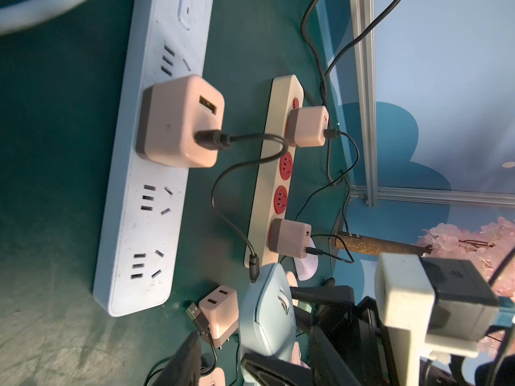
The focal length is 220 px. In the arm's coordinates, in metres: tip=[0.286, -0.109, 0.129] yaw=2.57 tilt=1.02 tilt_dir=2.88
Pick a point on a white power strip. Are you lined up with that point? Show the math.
White power strip: pixel (168, 35)
Spot straight below the gripper: (142, 276)
Offset right in the image ≈ 0.031 m
Offset up in the image ≈ 0.142 m
Image right, in the arm's axes = (cos(yaw), sin(yaw)) = (cos(2.57), sin(2.57)) = (-0.841, 0.541)
Image up, in the arm's axes = (-sin(yaw), cos(yaw)) = (-0.541, -0.841)
Move = offset right * image right + offset up * image up = 0.031 * (-0.841, 0.541) + 0.142 * (-0.541, -0.841) = (-0.103, -0.103) m
New position = tip + move = (0.286, -0.109) + (-0.103, -0.103) = (0.183, -0.212) m
Distance to move = sqrt((-0.103)^2 + (-0.103)^2) = 0.146 m
Lined up (within 0.02 m)? 0.146 >= 0.02, so no
